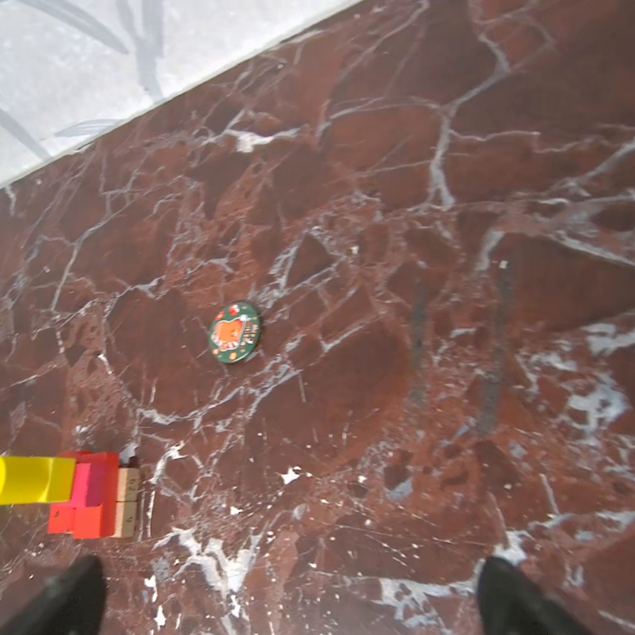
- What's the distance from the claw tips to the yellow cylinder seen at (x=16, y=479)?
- Around 25.4 centimetres to the yellow cylinder seen at (x=16, y=479).
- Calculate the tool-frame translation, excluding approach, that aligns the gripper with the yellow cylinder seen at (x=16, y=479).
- In the gripper's frame, pointing the fingers straight at the yellow cylinder seen at (x=16, y=479) calls for a shift of 18.1 centimetres to the left and 10.6 centimetres down.
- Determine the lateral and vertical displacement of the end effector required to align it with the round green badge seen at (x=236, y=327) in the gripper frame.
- The alignment correction needed for the round green badge seen at (x=236, y=327) in gripper coordinates is 3.7 centimetres to the left and 4.1 centimetres down.
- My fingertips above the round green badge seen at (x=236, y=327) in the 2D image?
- No.
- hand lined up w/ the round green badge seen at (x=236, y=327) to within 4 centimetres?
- no
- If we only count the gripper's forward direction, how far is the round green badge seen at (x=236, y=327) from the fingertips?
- Roughly 23.5 centimetres.
